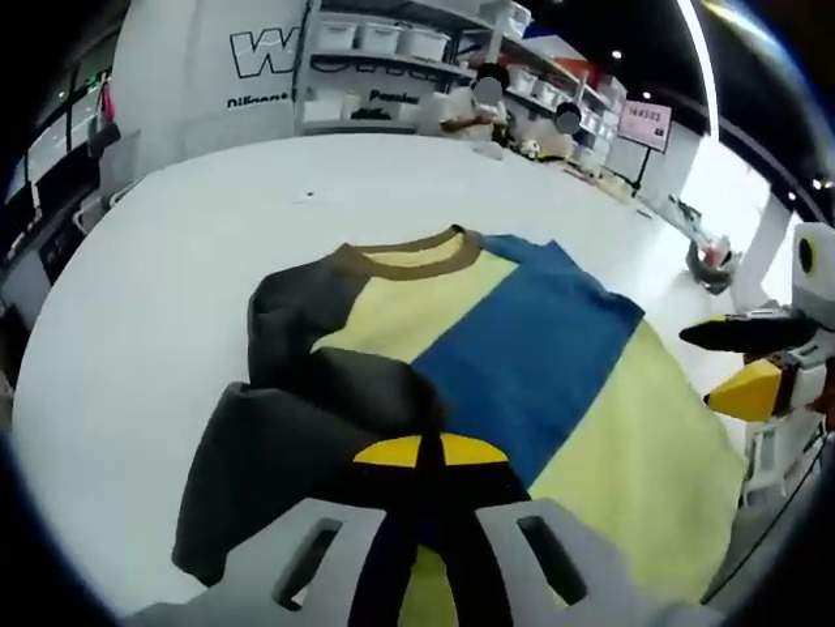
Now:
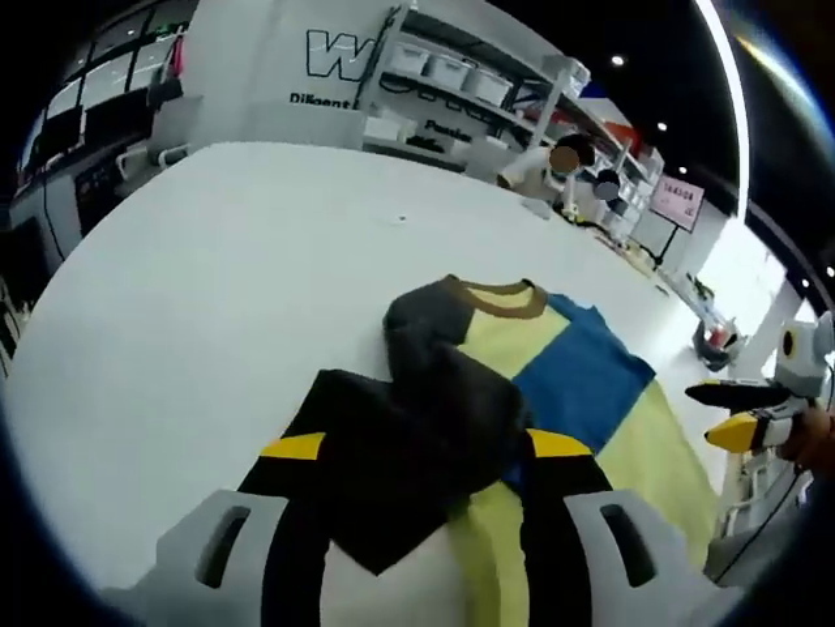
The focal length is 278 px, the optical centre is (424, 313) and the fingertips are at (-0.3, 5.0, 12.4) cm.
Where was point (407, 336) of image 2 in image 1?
[264, 326]
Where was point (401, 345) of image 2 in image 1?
[261, 338]
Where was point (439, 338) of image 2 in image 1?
[305, 328]
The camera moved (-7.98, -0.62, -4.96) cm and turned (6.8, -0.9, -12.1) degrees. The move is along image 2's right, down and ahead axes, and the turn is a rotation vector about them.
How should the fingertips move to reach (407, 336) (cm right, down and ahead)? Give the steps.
Same point in image 1: (264, 326)
Lens distortion: too large to triangulate
Depth by eye: about 17.4 cm
Right of the camera = (x - centre x) * depth / focal length = (407 - 424) * 17.4 / 278 = -1.1 cm
Down from the camera = (y - centre y) * depth / focal length = (336 - 313) * 17.4 / 278 = 1.4 cm
From the fingertips = (right, down, depth) - fingertips = (-1.1, 1.4, 17.4) - (-0.3, 5.0, 12.4) = (-0.8, -3.6, 5.0) cm
Between the fingers? no
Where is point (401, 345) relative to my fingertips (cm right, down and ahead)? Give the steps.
Same point in image 1: (261, 338)
Lens distortion: too large to triangulate
Depth by eye: about 17.0 cm
Right of the camera = (x - centre x) * depth / focal length = (401 - 424) * 17.0 / 278 = -1.4 cm
Down from the camera = (y - centre y) * depth / focal length = (345 - 313) * 17.0 / 278 = 2.0 cm
From the fingertips = (right, down, depth) - fingertips = (-1.4, 2.0, 17.0) - (-0.3, 5.0, 12.4) = (-1.1, -3.0, 4.6) cm
Between the fingers? no
